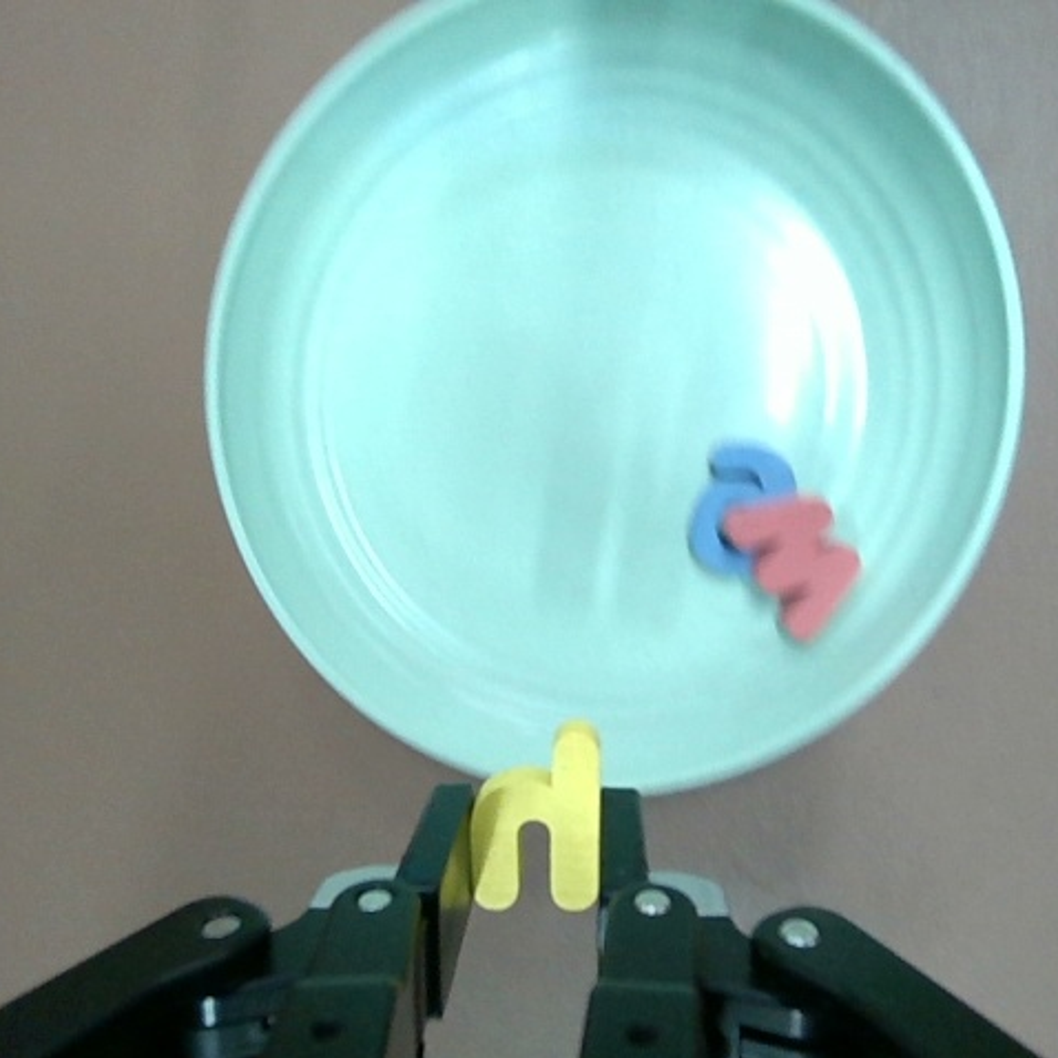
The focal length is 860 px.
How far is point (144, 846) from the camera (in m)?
0.267
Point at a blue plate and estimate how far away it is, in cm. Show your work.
Pixel: (561, 244)
Edges: (209, 396), (1021, 396)
Span in pixels = 1021 - 209 = 812 px
Real span ≈ 19.7 cm
Distance = focal length * real span / span in pixels = 860 * 19.7 / 812 = 20.9 cm
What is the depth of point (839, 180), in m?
0.206
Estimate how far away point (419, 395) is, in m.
0.234
